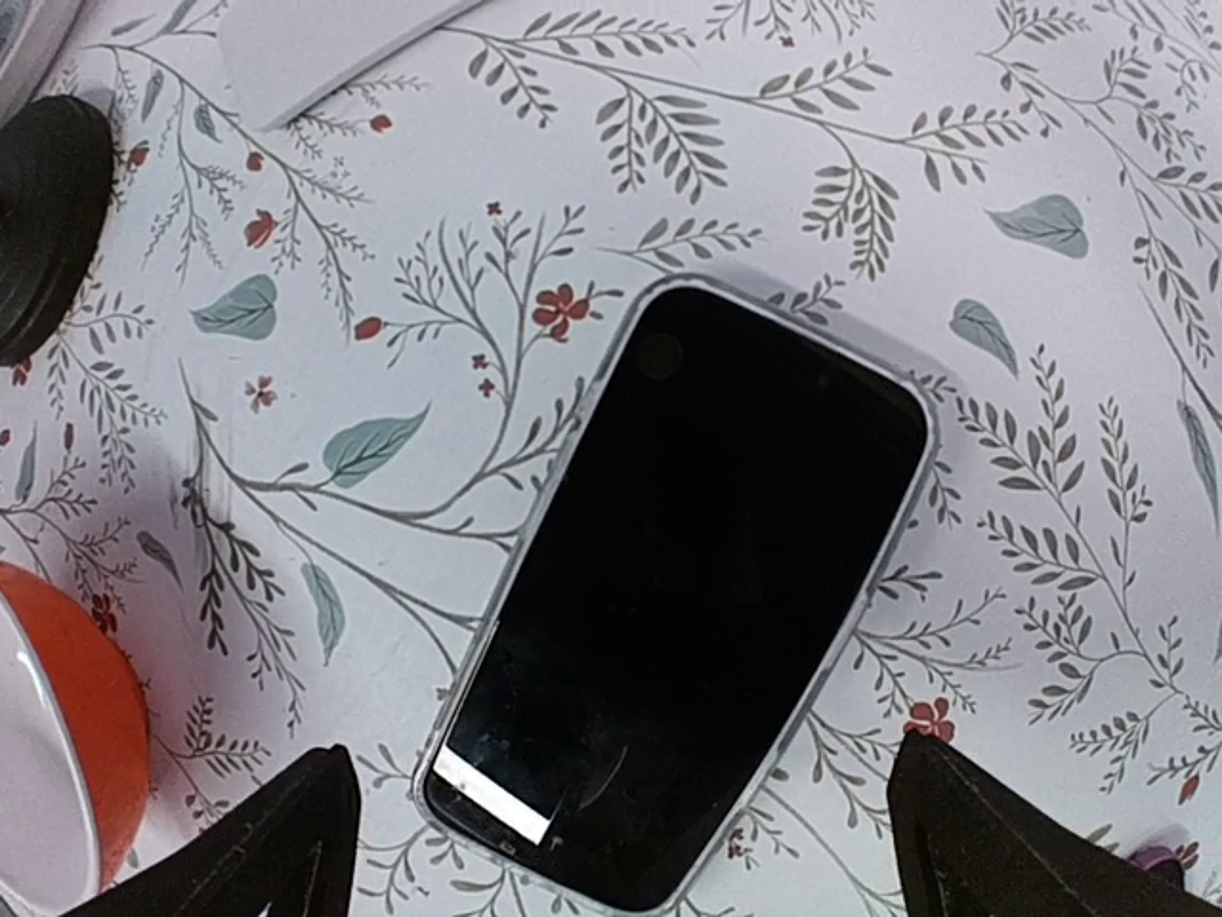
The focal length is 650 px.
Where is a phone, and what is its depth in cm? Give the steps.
Pixel: (715, 526)
Edge pixels: (533, 535), (817, 675)
Size in the image = √((817 − 533)² + (675 − 535)²) = 317 px
True size ≈ 7.1 cm
Distance = focal length × true size / size in the image = 650 × 7.1 / 317 = 14.6 cm
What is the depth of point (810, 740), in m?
0.144
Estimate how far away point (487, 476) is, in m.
0.154
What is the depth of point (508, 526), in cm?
15.4
